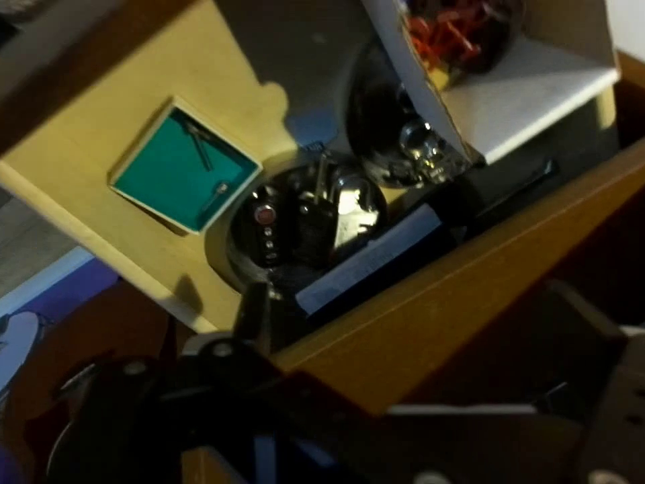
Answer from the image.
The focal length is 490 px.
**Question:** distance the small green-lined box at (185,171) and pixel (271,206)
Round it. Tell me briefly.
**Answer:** I get 6 cm.

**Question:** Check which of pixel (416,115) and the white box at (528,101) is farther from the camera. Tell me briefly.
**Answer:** I'd go with pixel (416,115).

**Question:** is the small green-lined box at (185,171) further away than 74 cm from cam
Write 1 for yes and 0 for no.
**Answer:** 0

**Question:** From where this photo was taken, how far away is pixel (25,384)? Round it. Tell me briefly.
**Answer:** Maybe 86 cm.

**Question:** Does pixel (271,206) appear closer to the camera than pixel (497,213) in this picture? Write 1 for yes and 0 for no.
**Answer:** 1

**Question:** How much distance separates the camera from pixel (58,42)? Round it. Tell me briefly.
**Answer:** 18 cm.

